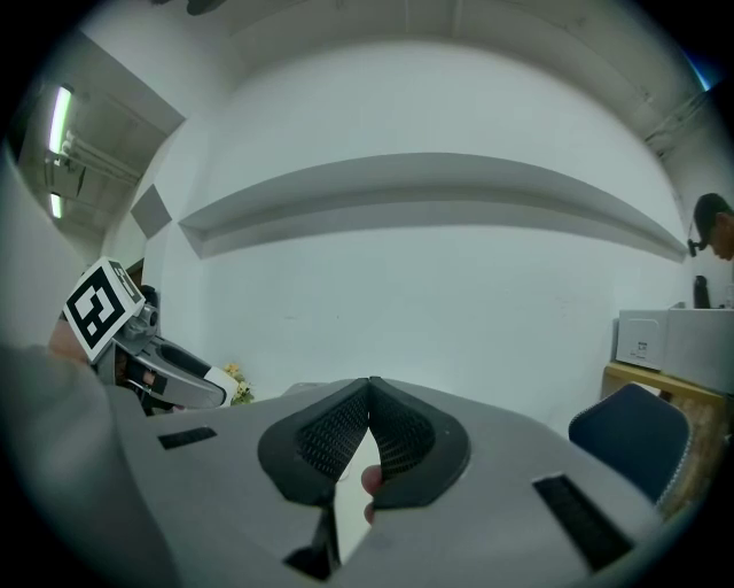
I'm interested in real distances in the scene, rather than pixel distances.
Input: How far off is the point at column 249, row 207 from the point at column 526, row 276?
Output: roughly 105.6 centimetres
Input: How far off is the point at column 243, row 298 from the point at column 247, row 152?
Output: roughly 58.5 centimetres
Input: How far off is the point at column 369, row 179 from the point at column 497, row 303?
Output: roughly 57.0 centimetres
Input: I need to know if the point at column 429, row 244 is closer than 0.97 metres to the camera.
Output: yep
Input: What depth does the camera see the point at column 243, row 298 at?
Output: roughly 60.7 centimetres
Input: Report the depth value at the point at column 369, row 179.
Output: roughly 50.1 centimetres
